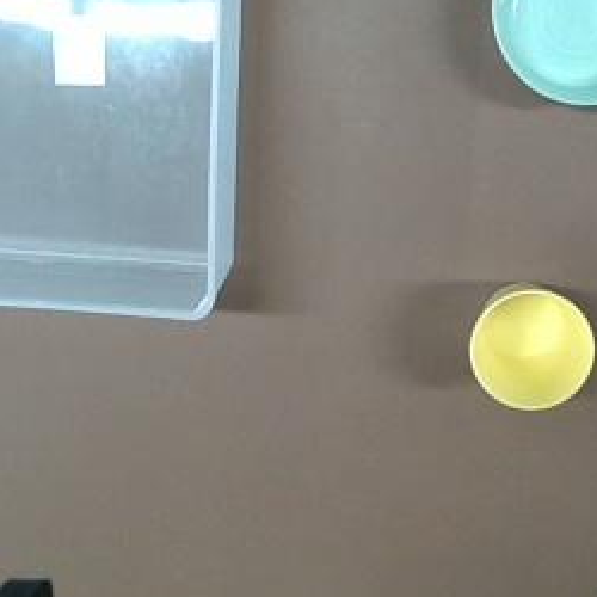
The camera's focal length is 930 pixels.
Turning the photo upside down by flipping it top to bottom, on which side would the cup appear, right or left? right
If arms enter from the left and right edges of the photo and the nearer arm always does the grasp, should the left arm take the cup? no
